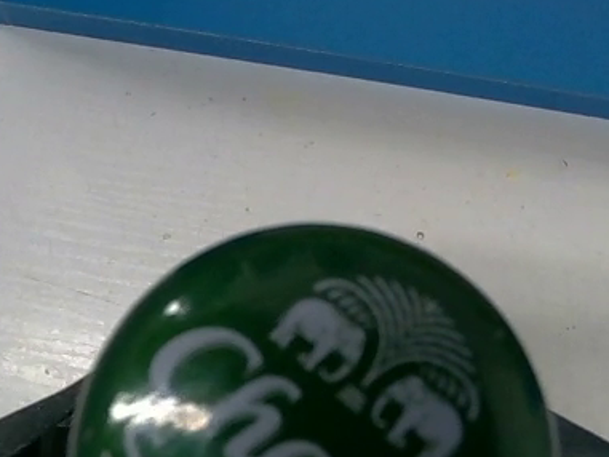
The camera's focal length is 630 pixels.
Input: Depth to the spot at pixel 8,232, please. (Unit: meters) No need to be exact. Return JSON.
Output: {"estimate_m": 0.22}
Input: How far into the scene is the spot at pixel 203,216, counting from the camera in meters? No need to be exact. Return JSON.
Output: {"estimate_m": 0.22}
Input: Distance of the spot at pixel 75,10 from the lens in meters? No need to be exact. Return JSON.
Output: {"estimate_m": 0.24}
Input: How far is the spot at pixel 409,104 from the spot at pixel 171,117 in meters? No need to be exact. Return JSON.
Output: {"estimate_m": 0.09}
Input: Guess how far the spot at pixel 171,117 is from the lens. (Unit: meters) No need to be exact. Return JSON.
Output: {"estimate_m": 0.24}
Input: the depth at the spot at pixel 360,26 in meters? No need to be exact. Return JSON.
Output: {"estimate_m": 0.24}
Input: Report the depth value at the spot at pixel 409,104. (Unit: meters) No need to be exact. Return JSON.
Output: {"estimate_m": 0.24}
